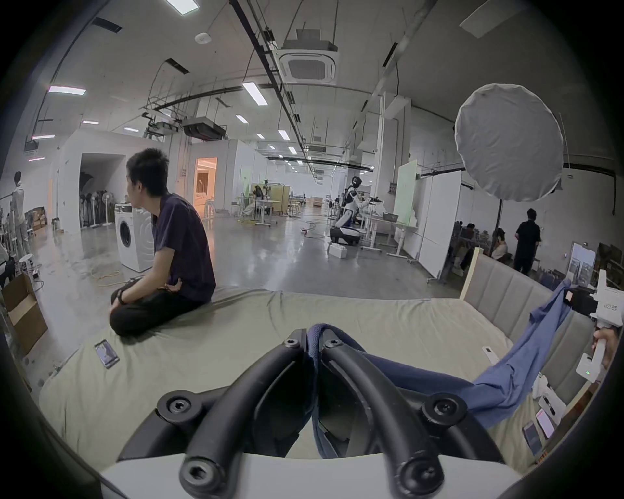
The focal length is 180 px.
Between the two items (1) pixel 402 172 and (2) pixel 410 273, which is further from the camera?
(1) pixel 402 172

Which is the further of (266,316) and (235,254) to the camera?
(235,254)

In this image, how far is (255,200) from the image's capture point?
588.1 cm

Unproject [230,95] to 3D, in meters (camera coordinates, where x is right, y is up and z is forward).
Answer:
(-2.853, 5.429, 4.558)

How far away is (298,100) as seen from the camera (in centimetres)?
533.3

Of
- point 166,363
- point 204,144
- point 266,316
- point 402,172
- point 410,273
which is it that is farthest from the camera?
point 204,144

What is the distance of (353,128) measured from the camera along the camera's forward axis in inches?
245.54

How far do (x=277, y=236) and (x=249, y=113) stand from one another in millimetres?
5352

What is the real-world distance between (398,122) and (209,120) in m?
6.310

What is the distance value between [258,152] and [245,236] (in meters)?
4.775

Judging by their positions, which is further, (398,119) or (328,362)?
(398,119)

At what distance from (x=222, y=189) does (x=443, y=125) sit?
906.5 centimetres

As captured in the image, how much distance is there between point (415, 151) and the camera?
5.719 metres

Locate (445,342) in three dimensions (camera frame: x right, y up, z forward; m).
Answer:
(0.603, -0.416, 0.626)

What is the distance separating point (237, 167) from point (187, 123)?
2539 millimetres

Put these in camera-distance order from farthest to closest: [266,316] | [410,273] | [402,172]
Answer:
[402,172], [410,273], [266,316]

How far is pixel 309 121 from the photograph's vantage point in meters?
6.366

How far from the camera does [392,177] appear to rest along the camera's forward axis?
5231 mm

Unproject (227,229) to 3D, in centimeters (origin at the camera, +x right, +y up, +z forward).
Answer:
(-220.7, 54.8, 446.8)

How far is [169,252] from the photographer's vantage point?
0.589m

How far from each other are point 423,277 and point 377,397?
127.58 inches

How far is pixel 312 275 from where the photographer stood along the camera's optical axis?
7.927ft

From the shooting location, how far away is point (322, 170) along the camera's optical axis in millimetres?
6859
